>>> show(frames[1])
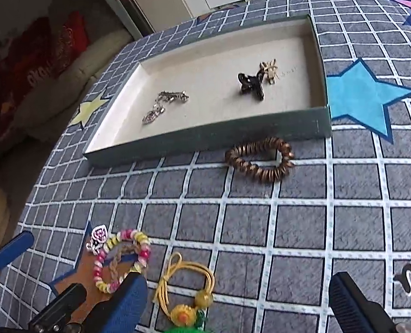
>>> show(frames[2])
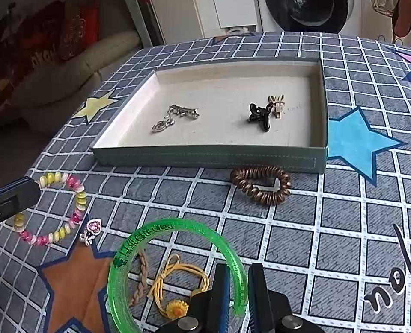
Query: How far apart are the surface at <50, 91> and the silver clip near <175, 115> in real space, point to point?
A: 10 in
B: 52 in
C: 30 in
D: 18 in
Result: B
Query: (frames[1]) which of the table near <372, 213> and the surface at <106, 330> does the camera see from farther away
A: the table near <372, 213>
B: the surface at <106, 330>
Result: A
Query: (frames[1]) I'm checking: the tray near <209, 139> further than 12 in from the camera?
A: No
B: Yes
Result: A
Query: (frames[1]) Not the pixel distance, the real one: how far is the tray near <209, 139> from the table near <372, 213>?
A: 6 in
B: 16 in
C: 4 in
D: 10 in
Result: A
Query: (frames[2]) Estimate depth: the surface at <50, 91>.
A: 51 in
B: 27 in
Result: A
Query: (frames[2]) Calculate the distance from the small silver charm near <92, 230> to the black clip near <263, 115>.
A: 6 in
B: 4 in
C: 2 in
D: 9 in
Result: D
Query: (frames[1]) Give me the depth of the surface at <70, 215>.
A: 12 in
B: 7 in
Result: A
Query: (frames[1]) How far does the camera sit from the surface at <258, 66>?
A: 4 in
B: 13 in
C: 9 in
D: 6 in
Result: B
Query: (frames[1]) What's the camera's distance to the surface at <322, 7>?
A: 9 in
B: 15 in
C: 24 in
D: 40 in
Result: B
